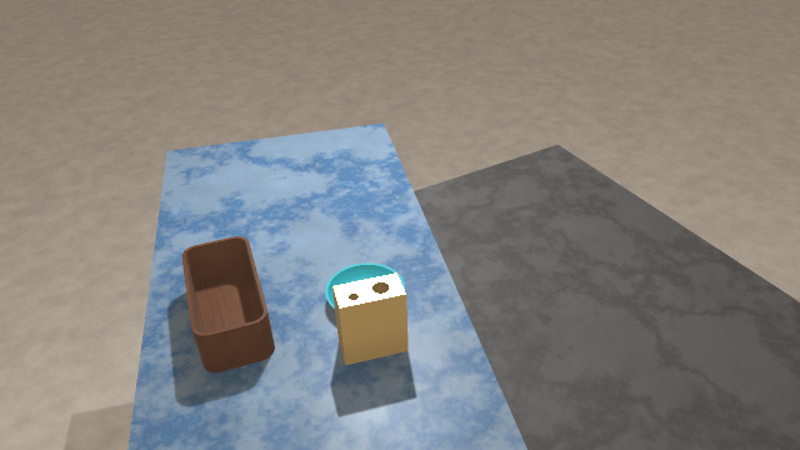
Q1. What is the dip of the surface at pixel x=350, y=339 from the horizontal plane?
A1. approx. 90 degrees

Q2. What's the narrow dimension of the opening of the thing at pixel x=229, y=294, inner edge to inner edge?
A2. approx. 6.7 cm

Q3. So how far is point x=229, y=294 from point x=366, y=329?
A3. approx. 19.3 cm

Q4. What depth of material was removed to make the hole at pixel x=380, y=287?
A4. approx. 1.2 cm

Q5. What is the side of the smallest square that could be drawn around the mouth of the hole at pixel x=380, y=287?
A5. approx. 1.7 cm

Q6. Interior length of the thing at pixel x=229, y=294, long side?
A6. approx. 14.0 cm

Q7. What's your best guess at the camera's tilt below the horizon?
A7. approx. 36 degrees

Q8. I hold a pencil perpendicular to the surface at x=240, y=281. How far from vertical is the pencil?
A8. approx. 0 degrees

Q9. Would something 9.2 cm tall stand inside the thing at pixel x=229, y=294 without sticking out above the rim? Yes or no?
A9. no

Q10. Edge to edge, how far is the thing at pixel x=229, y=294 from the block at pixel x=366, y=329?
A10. approx. 6.6 cm

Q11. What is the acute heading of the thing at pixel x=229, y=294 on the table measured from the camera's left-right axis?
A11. approx. 70 degrees

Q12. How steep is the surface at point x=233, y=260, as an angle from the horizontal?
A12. approx. 90 degrees

